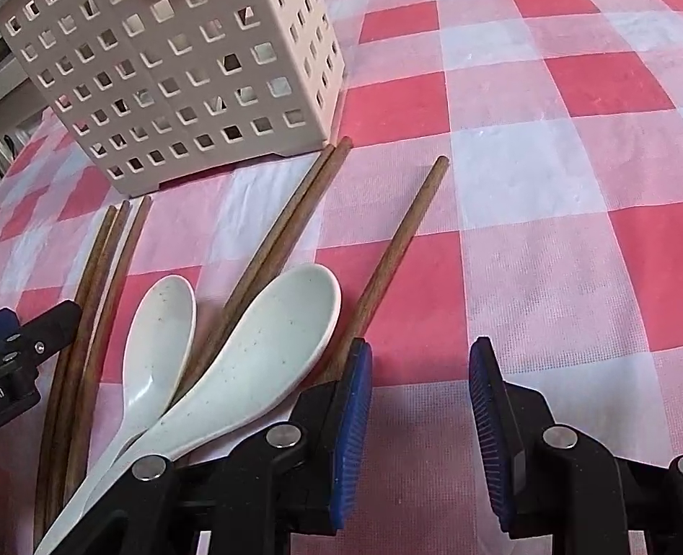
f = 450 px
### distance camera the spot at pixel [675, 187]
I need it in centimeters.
13.5 cm

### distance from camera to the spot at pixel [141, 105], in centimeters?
19.5 cm

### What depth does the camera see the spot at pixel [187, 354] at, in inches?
6.2 in

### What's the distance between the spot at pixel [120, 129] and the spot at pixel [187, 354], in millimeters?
132 mm

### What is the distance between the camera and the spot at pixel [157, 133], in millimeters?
210 mm

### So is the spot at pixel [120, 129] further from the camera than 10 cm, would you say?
Yes

